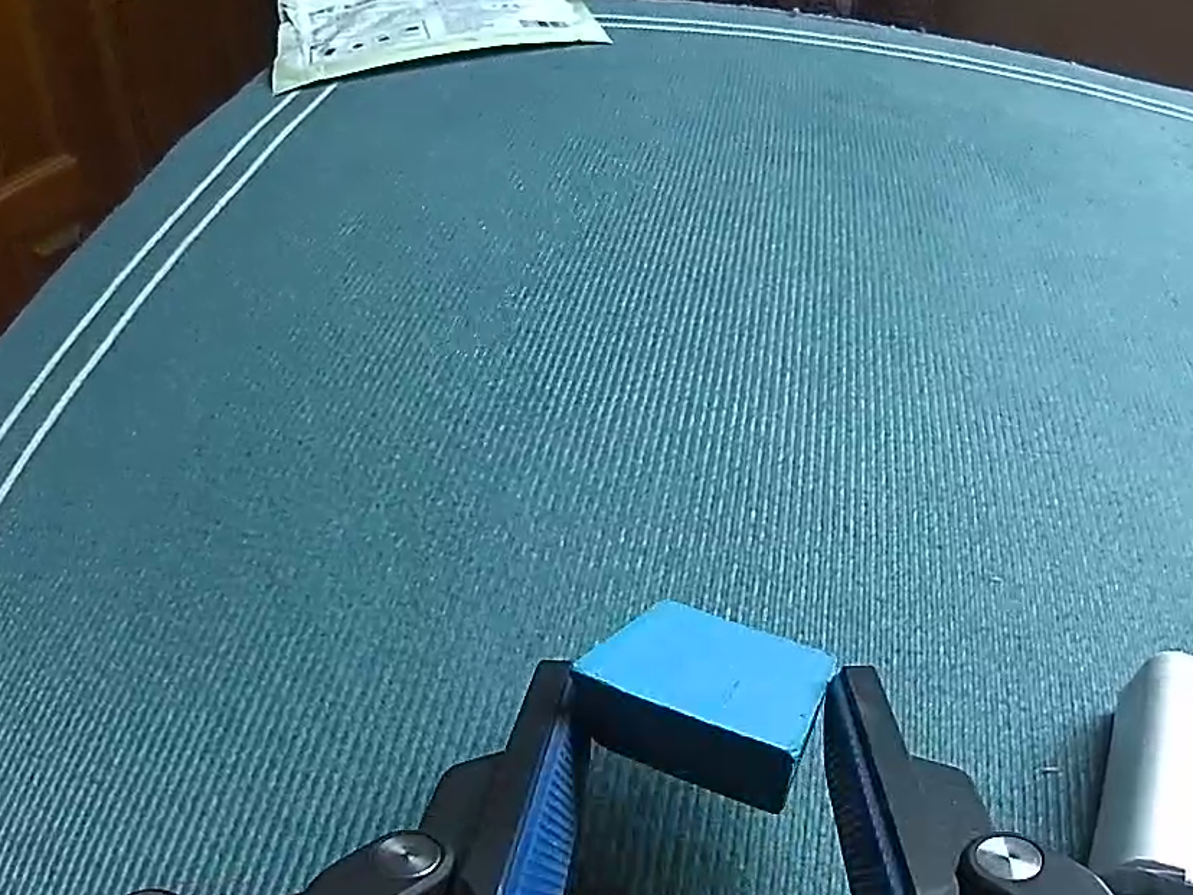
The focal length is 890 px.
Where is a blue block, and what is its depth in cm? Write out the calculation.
Position in the image: (702, 699)
Edges: (586, 653), (806, 736)
Size in pixels = √((806 - 586)² + (736 - 653)²) = 235 px
Physical size ≈ 3.0 cm
Distance from the camera = focal length · physical size / size in pixels = 890 · 3.0 / 235 = 11.4 cm
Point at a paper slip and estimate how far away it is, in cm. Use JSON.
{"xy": [326, 35], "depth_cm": 34.1}
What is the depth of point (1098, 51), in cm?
69.2
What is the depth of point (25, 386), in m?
0.19
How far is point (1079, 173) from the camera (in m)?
0.30
